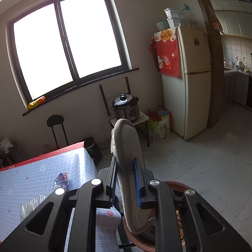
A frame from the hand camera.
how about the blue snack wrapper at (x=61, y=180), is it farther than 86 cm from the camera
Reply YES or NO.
NO

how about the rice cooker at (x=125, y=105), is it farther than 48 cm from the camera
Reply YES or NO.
YES

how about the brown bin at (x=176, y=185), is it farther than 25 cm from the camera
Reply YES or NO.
YES

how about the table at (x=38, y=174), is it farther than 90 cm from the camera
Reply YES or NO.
NO

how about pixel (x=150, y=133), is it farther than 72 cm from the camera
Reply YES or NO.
YES

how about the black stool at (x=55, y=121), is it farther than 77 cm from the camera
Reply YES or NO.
YES

